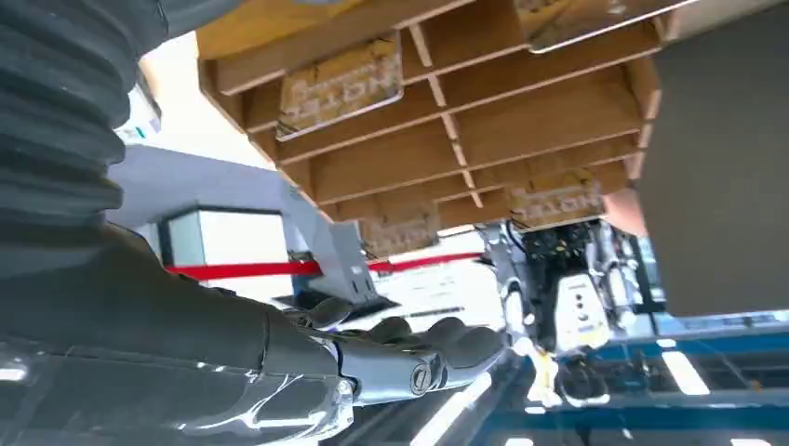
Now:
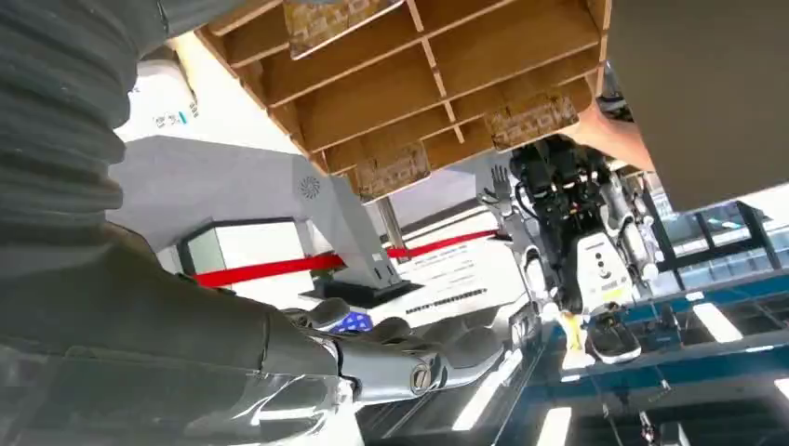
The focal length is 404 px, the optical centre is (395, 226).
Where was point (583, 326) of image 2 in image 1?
[554, 365]
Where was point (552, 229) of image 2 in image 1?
[537, 263]
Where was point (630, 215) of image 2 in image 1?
[615, 259]
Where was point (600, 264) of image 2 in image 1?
[579, 305]
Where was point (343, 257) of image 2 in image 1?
[322, 266]
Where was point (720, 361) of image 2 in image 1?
[683, 413]
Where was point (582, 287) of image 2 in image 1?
[559, 326]
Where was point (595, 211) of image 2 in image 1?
[582, 251]
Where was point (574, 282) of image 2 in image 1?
[551, 321]
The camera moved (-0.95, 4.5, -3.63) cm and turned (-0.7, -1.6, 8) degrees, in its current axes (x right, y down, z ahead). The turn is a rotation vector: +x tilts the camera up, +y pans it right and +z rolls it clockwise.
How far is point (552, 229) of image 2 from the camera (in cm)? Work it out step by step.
In image 1: (537, 263)
Lens distortion: small
Without the rotation = (537, 263) rotated by (0.7, 1.6, -8) degrees = (553, 237)
Disparity in y = 237 - 229 = 8 px, too small to triangulate
Estimated depth ≈ 210.2 cm
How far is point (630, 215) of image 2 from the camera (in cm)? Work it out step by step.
In image 1: (615, 259)
Lens distortion: small
Without the rotation = (615, 259) rotated by (0.7, 1.6, -8) degrees = (632, 222)
Disparity in y = 222 - 215 = 7 px, too small to triangulate
Estimated depth ≈ 211.5 cm
